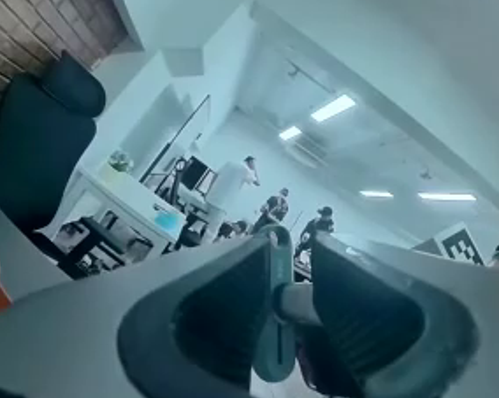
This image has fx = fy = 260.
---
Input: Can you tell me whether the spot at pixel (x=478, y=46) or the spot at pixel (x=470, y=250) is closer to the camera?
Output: Between the spot at pixel (x=478, y=46) and the spot at pixel (x=470, y=250), the one more in the foreground is the spot at pixel (x=470, y=250).
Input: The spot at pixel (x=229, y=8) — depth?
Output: Along the camera's viewing axis, the spot at pixel (x=229, y=8) is 114 centimetres out.
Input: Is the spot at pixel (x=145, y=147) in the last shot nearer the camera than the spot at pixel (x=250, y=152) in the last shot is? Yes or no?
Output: Yes.
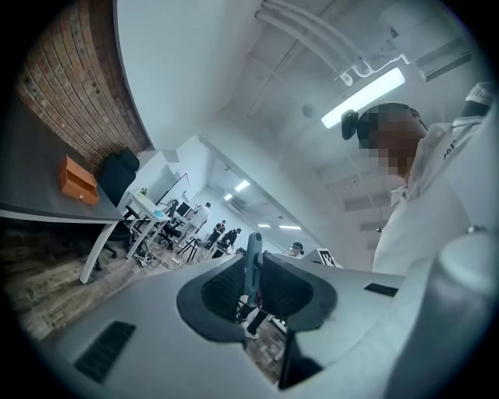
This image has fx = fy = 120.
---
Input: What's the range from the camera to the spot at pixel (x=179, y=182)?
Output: The spot at pixel (x=179, y=182) sits 241 centimetres from the camera.
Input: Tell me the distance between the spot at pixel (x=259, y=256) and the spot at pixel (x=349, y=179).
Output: The 3D distance between the spot at pixel (x=259, y=256) and the spot at pixel (x=349, y=179) comes to 292 centimetres.
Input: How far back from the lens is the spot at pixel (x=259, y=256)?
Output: The image puts the spot at pixel (x=259, y=256) at a depth of 18 centimetres.
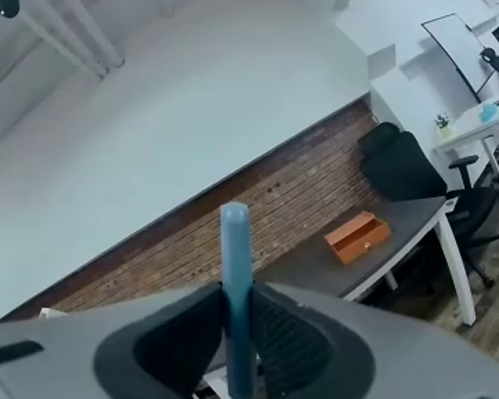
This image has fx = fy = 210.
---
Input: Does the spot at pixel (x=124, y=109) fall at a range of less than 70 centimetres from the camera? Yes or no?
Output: No.
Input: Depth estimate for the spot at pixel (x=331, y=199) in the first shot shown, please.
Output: The spot at pixel (x=331, y=199) in the first shot shown sits 498 centimetres from the camera.
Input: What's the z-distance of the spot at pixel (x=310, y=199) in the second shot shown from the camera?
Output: From the lens, the spot at pixel (x=310, y=199) in the second shot shown is about 239 centimetres away.
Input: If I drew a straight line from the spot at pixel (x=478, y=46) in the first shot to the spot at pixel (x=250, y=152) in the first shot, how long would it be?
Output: The segment joining the spot at pixel (x=478, y=46) in the first shot and the spot at pixel (x=250, y=152) in the first shot has a length of 384 centimetres.
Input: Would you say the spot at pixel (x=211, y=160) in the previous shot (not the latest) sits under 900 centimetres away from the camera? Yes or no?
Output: Yes.
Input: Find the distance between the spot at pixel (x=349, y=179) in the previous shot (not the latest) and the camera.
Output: The image puts the spot at pixel (x=349, y=179) in the previous shot (not the latest) at a depth of 212 centimetres.
